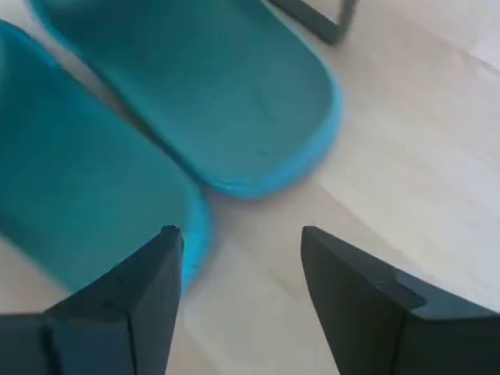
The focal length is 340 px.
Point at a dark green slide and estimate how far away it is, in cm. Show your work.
Location: (10, 147)
Opposite edges: (2, 234), (89, 94)
Span in pixels = √((89 - 2)² + (234 - 94)²) = 165 px
Actual span ≈ 8.5 cm
Depth = focal length × actual span / span in pixels = 340 × 8.5 / 165 = 17.5 cm
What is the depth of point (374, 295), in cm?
6.9
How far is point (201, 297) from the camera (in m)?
0.164
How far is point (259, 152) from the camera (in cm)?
15.0
